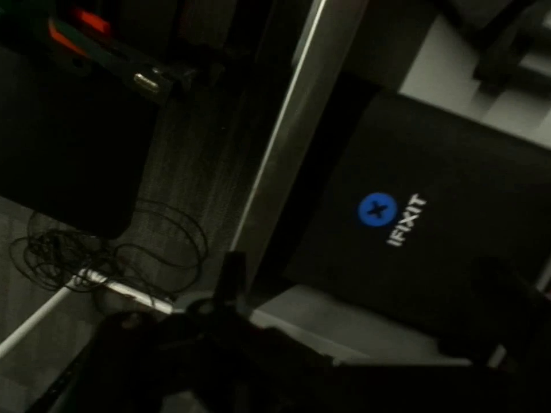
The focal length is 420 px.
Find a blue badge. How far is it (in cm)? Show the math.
Location: (378, 207)
Edge pixels: (357, 209), (396, 209)
Size in pixels = 396 - 357 = 39 px
Physical size ≈ 2.3 cm
Distance from the camera = focal length × physical size / size in pixels = 420 × 2.3 / 39 = 24.8 cm
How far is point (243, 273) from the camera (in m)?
0.141
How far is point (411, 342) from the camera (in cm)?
29.7
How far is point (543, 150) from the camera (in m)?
0.240
